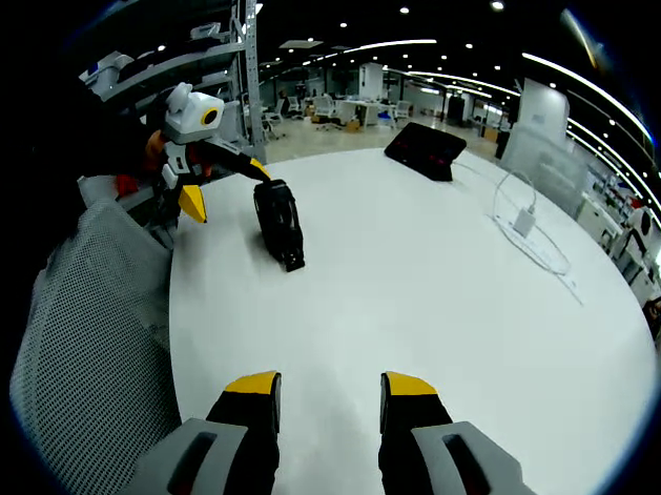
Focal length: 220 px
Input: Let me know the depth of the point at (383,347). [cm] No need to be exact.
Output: 19 centimeters.
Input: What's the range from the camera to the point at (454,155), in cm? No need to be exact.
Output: 47 centimeters.
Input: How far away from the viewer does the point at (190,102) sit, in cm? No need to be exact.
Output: 20 centimeters.
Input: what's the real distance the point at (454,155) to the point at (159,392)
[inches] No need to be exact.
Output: 28 inches.
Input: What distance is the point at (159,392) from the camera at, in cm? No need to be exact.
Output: 14 centimeters.
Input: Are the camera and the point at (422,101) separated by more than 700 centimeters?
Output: No.
